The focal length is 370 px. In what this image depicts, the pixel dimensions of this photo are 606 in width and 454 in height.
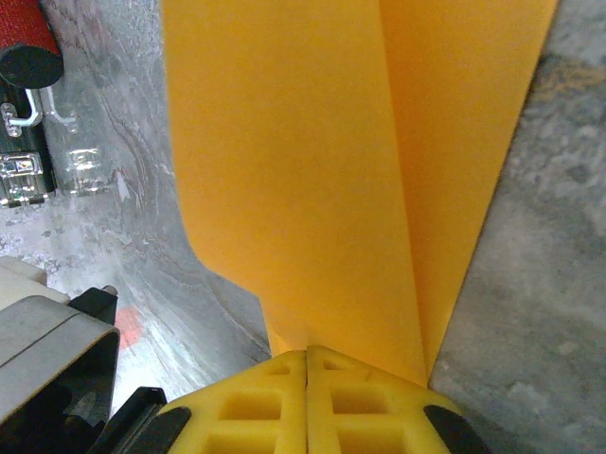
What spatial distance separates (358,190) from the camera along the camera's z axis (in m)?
0.069

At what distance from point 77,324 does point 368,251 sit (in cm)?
6.8

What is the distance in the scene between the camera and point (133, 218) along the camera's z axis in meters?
0.206

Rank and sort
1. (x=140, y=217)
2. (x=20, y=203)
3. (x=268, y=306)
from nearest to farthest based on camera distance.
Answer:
(x=268, y=306) → (x=140, y=217) → (x=20, y=203)

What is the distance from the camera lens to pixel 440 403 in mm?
65

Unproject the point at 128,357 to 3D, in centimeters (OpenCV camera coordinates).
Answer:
(-16.2, 11.9, 33.7)

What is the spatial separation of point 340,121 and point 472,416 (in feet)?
0.189

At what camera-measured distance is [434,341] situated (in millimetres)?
66

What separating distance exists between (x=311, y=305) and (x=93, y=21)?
0.187 metres

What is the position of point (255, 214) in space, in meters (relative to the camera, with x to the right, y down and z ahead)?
(-0.013, -0.004, 0.099)

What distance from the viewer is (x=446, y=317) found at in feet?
0.205

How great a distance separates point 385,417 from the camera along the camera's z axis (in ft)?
0.199

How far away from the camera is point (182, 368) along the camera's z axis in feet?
0.661

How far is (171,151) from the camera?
0.464 ft

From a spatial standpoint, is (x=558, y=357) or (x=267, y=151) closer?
(x=558, y=357)

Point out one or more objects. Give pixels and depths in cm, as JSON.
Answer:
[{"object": "case latches", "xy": [28, 180], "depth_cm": 43.3}]

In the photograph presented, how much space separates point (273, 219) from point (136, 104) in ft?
0.349
